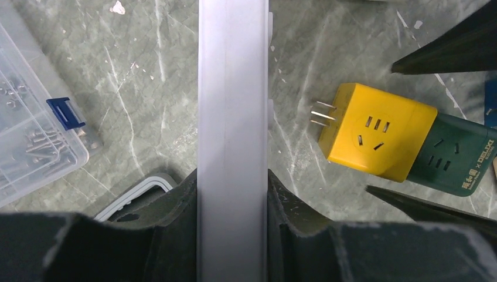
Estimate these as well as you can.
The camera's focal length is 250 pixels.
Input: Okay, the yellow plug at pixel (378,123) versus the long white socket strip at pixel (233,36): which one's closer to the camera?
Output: The long white socket strip
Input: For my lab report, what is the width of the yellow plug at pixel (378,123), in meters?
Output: 0.058 m
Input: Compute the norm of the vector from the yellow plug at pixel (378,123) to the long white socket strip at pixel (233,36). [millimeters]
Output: 126 mm
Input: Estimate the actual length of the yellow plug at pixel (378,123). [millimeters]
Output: 90 mm
